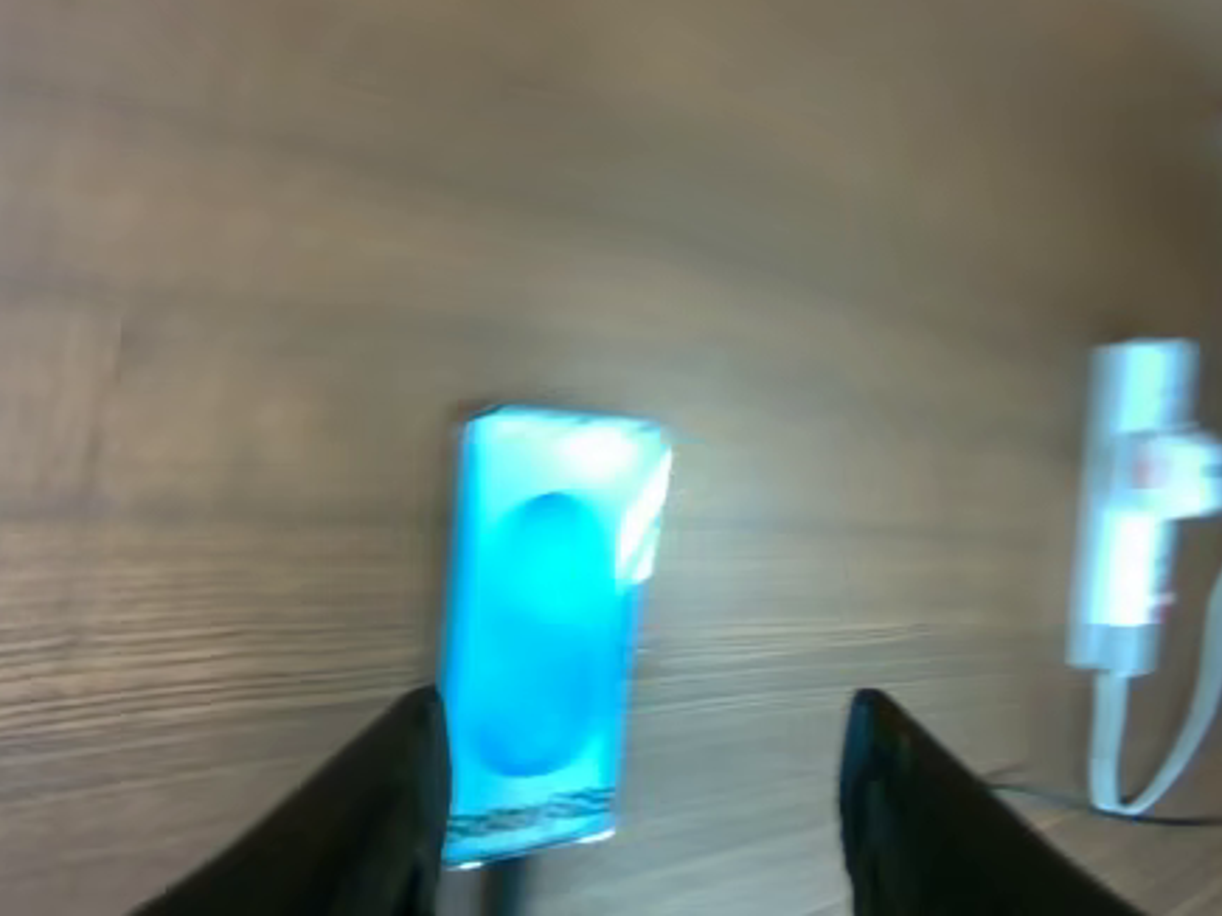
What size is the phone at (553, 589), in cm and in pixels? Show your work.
Actual size ~ 14.5 cm
Opposite edges: (532, 848), (569, 411)
Size in the image = sqrt((569 - 532)**2 + (848 - 411)**2) = 439 px
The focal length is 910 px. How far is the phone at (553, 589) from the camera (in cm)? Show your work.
Distance = focal length * actual size / size in the image = 910 * 14.5 / 439 = 30.1 cm
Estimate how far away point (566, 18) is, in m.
0.304
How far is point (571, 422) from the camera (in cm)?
30.5
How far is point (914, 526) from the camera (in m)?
0.439
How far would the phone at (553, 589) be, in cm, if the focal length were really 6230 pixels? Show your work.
Distance = focal length * actual size / size in the image = 6230 * 14.5 / 439 = 205.8 cm
